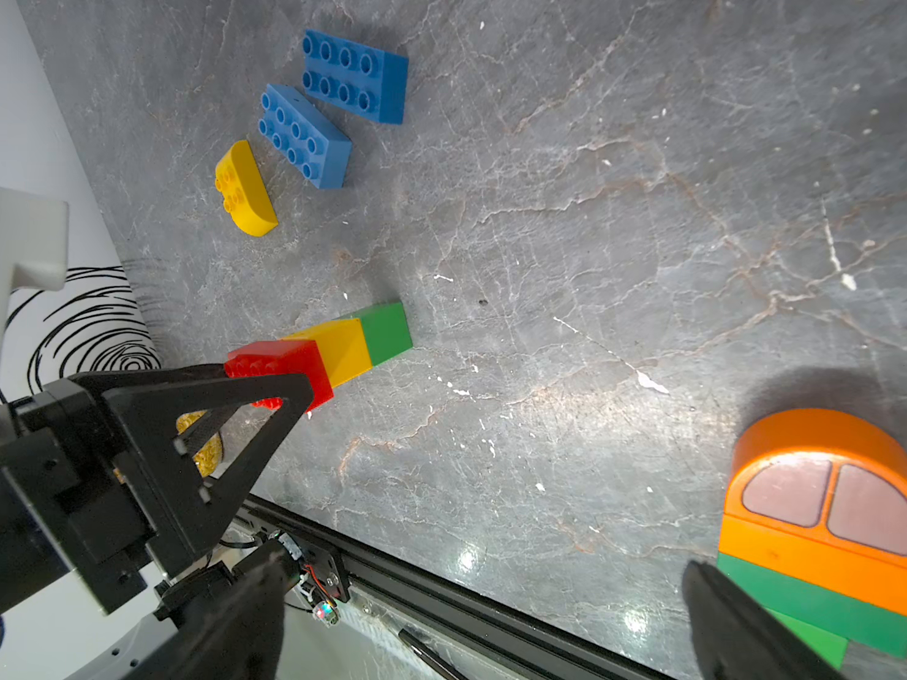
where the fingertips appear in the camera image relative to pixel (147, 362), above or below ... below
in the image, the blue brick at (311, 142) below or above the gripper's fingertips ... above
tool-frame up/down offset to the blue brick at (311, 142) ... 3 inches up
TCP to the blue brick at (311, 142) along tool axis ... 9 inches
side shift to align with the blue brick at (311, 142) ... 4 inches left
